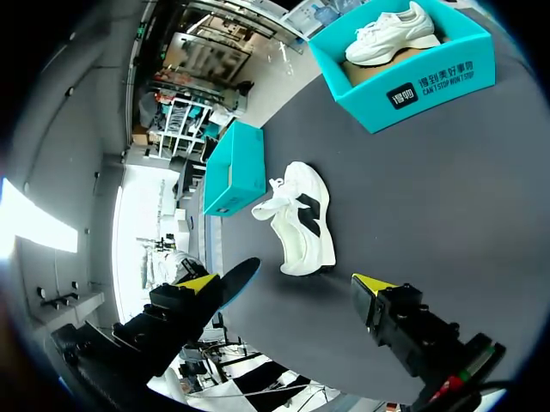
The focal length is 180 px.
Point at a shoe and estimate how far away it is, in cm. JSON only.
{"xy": [296, 206], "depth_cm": 39.4}
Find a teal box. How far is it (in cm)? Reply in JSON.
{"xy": [235, 167], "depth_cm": 58.5}
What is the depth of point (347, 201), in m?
0.39
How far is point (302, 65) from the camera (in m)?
1.81
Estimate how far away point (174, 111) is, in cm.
259.1
